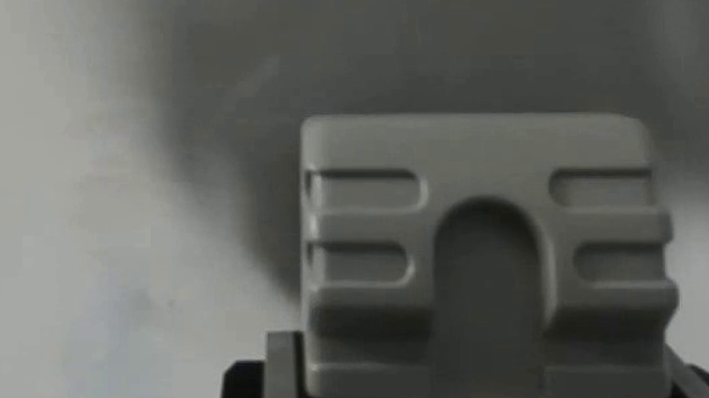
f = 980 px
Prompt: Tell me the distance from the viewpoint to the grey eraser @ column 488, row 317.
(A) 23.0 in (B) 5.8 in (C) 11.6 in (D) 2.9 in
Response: (B)

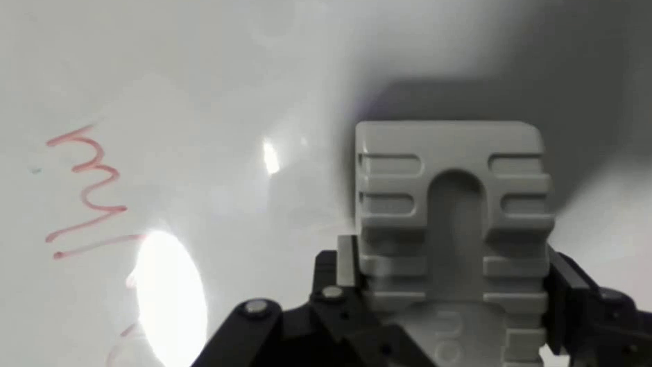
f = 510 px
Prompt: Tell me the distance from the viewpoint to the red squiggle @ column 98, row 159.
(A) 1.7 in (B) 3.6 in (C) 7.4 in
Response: (C)

